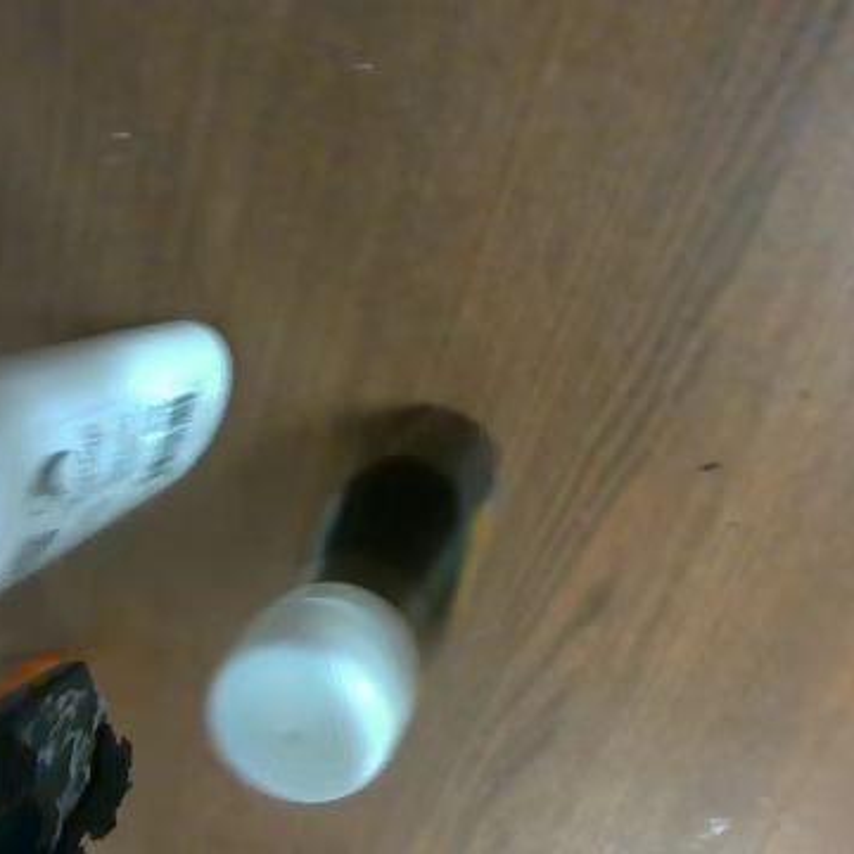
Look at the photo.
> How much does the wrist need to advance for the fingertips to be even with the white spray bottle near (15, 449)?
Roughly 5 cm.
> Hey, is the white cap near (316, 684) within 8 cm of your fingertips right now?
Yep.
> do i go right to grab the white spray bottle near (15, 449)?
Nope.
